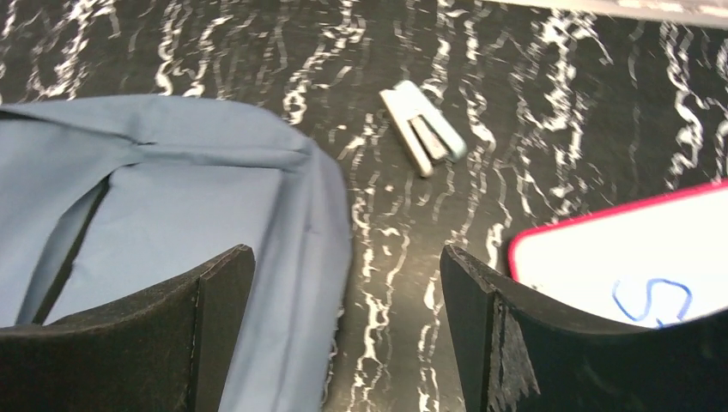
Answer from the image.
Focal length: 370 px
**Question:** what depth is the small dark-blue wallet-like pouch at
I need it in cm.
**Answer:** No small dark-blue wallet-like pouch in this image

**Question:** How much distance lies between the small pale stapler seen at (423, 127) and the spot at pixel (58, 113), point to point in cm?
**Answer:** Approximately 36.1 centimeters

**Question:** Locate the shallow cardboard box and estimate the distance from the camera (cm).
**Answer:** No shallow cardboard box in view

